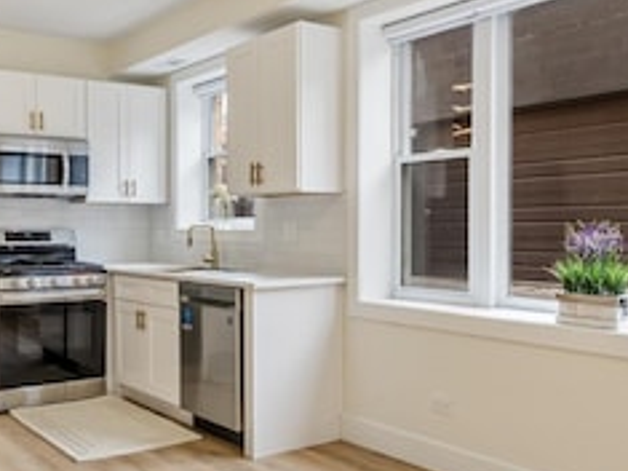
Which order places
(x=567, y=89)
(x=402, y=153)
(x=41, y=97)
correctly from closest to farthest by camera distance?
1. (x=567, y=89)
2. (x=402, y=153)
3. (x=41, y=97)

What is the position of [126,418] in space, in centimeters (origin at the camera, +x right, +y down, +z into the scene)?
(-120, 117, 453)

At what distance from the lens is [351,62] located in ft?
14.1

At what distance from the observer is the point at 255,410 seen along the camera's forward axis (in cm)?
389

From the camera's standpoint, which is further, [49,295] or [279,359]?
[49,295]

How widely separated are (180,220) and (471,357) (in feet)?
9.71

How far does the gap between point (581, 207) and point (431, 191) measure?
0.86 m

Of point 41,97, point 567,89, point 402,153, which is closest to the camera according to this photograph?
point 567,89

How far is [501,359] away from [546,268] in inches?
20.7

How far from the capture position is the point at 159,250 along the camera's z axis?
238 inches

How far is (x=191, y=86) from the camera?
587cm

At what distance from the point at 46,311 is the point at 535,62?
11.1ft

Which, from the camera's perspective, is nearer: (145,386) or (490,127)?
(490,127)

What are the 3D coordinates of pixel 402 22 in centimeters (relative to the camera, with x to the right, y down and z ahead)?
(45, -117, 425)

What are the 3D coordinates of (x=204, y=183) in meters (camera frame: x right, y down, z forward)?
(-0.92, -0.41, 5.93)

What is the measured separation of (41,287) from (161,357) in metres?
1.00

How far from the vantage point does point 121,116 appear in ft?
18.5

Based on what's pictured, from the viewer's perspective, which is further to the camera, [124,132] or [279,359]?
[124,132]

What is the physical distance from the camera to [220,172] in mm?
5816

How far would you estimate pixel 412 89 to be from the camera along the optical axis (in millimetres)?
4392

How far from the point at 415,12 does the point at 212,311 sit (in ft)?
6.43

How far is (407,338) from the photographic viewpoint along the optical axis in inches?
155

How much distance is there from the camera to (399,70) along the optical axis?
4.43m
